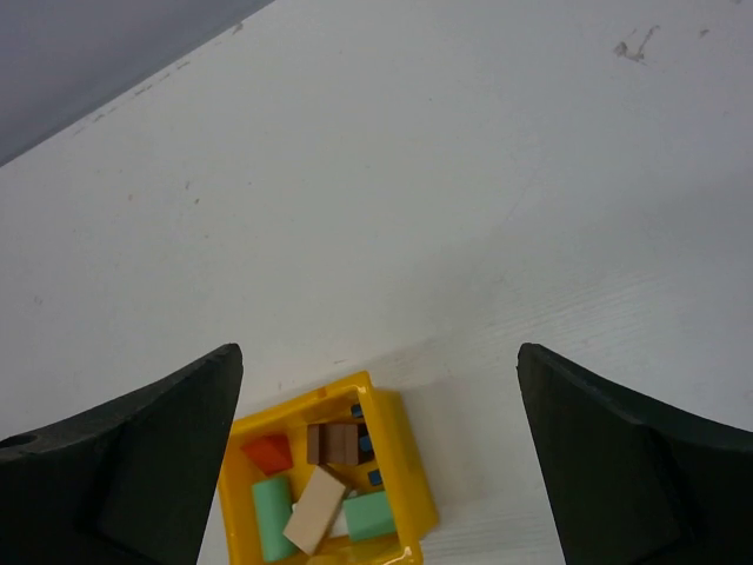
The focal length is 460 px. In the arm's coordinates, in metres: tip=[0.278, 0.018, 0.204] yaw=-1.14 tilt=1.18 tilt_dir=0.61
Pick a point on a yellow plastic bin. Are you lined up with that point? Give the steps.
Yellow plastic bin: at (327, 403)
Where the gripper would land if lowered straight down: (498, 385)
Offset right in the picture ≈ -0.111 m
Offset up in the picture ≈ -0.013 m
Picture right, in the arm's axes = (cos(yaw), sin(yaw)) = (cos(-1.14), sin(-1.14)) = (0.418, -0.909)
Picture up, in the arm's axes = (-sin(yaw), cos(yaw)) = (0.909, 0.418)
Move = offset right × picture right + offset up × picture up = -0.111 × (0.418, -0.909) + (-0.013) × (0.909, 0.418) = (-0.058, 0.095) m
Goal = tip + move = (0.278, 0.018) + (-0.058, 0.095) = (0.220, 0.113) m
Length of the move = √((-0.058)² + 0.095²) = 0.111 m
Lined up (within 0.02 m)? 0.111 ≥ 0.02, so no
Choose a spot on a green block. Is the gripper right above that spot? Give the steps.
Green block: at (370, 520)
Where the gripper would land if lowered straight down: (498, 385)
Offset right in the picture ≈ -0.091 m
Offset up in the picture ≈ -0.095 m
Picture right, in the arm's axes = (cos(yaw), sin(yaw)) = (cos(-1.14), sin(-1.14)) = (0.418, -0.909)
Picture up, in the arm's axes = (-sin(yaw), cos(yaw)) = (0.909, 0.418)
Move = offset right × picture right + offset up × picture up = -0.091 × (0.418, -0.909) + (-0.095) × (0.909, 0.418) = (-0.124, 0.043) m
Goal = tip + move = (0.278, 0.018) + (-0.124, 0.043) = (0.154, 0.061) m
Length of the move = √((-0.124)² + 0.043²) = 0.131 m
Lined up (within 0.02 m)? 0.131 ≥ 0.02, so no
